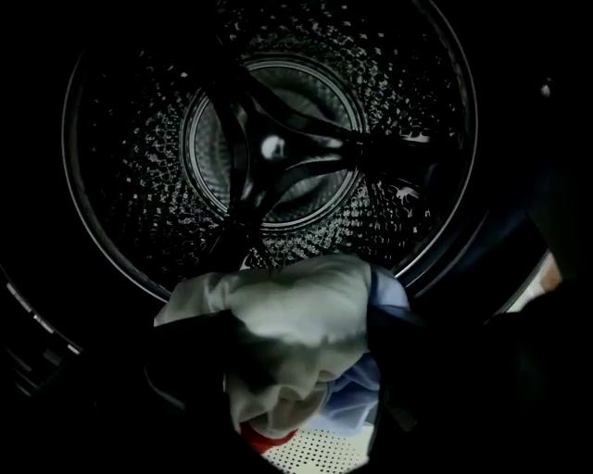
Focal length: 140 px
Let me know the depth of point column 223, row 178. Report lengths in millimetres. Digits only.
357
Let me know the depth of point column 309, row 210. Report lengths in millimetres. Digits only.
468
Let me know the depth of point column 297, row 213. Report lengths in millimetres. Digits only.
468
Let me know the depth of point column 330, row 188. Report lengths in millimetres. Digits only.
437
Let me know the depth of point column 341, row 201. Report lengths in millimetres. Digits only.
437
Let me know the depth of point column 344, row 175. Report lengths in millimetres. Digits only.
414
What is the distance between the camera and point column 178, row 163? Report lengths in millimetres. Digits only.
266
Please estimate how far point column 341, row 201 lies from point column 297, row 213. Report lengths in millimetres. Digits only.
150
